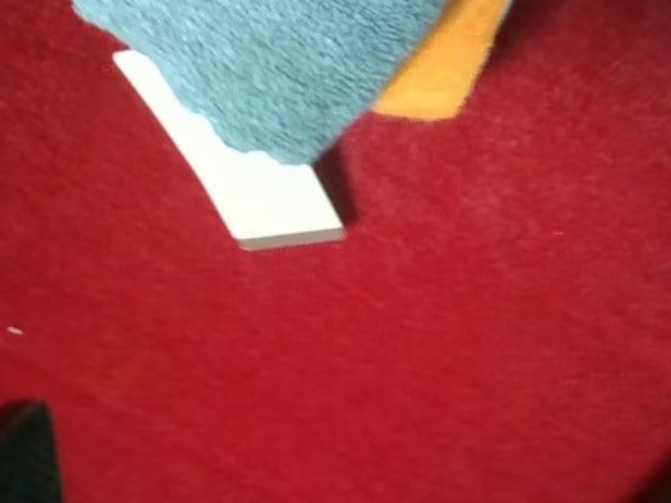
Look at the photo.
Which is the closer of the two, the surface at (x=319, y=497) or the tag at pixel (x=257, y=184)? tag at pixel (x=257, y=184)
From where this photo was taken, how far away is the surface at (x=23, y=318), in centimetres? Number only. 35
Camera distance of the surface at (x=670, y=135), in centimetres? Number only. 27
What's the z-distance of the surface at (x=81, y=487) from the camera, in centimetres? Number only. 38
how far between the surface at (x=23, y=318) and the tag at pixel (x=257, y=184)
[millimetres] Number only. 119
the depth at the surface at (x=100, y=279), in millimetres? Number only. 334
